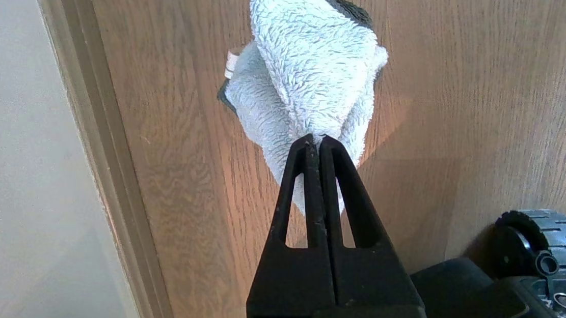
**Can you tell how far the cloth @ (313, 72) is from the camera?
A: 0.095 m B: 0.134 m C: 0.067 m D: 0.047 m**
B: 0.134 m

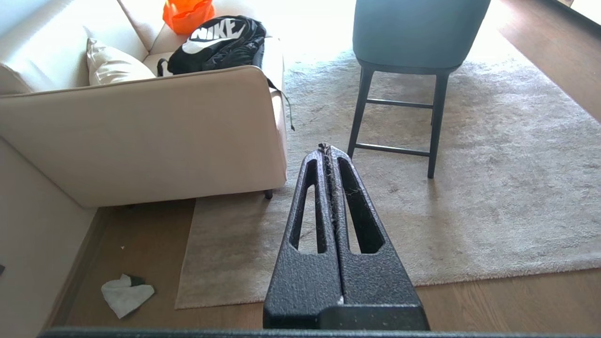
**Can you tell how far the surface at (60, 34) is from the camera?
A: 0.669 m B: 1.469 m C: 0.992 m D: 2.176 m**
C: 0.992 m

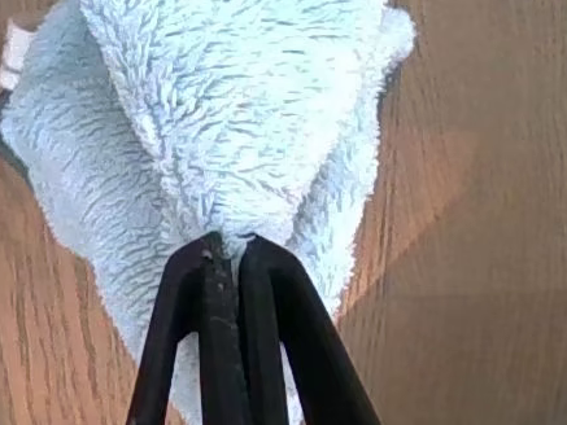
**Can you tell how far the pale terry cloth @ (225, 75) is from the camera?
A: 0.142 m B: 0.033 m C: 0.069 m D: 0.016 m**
A: 0.142 m

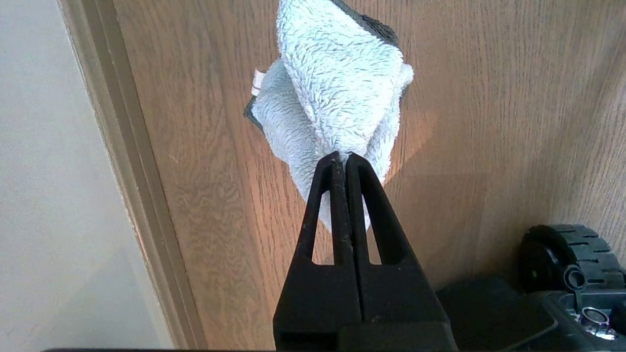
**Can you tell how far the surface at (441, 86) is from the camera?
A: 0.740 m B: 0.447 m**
B: 0.447 m

